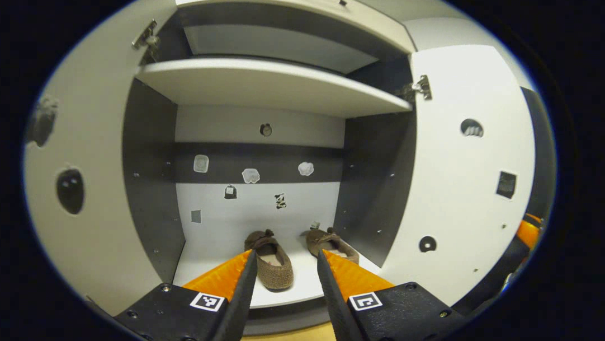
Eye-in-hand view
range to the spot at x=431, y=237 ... 11.0 inches.
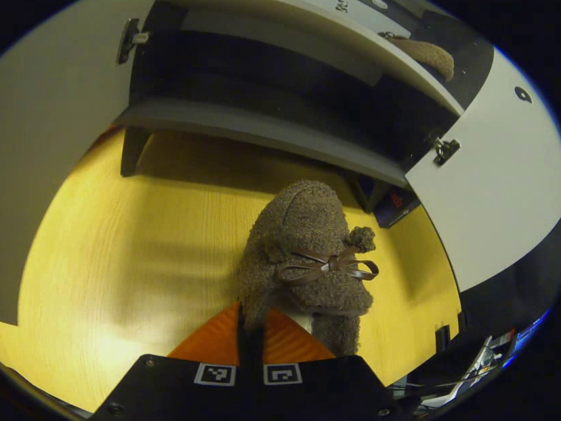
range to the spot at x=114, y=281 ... 7.2 inches.
